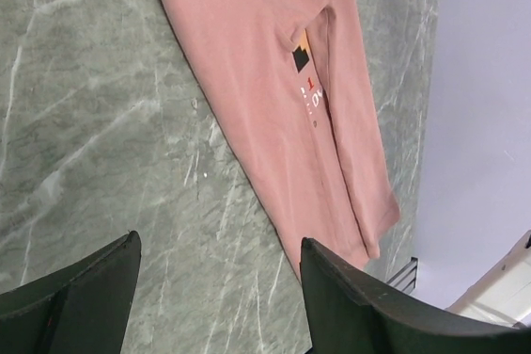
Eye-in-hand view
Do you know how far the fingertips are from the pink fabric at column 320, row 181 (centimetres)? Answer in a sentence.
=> The straight-line distance between the gripper tips and the pink fabric at column 320, row 181 is 30.7 centimetres.
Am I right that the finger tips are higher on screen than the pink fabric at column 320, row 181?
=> No.
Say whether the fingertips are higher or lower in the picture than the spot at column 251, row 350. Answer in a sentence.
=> In the picture, the fingertips appear higher than the spot at column 251, row 350.
